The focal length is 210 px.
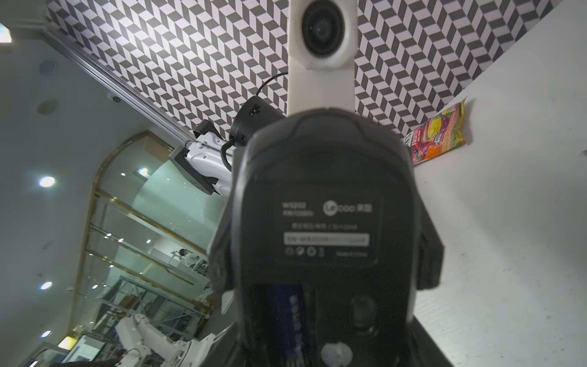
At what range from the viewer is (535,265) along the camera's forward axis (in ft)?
0.656

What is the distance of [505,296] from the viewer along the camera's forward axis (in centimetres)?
20.5

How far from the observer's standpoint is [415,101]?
1.712 feet

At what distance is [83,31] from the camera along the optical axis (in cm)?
50.8

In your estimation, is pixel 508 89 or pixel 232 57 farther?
pixel 232 57

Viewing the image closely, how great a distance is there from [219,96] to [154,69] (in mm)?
175

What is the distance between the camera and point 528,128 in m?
0.284

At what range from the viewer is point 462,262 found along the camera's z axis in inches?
9.95

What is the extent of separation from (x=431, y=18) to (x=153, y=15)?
620 millimetres

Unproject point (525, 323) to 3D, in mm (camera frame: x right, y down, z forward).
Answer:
(205, 114, 185)

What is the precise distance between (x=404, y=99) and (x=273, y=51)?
0.342 meters

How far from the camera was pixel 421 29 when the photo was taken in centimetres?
45.1

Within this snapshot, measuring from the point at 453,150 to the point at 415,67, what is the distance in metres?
0.237

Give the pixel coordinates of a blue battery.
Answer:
(286, 317)

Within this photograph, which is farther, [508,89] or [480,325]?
[508,89]

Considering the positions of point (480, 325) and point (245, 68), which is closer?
point (480, 325)

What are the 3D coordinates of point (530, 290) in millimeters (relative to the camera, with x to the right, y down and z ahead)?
(219, 90, 193)

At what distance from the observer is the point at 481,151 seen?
32.0cm
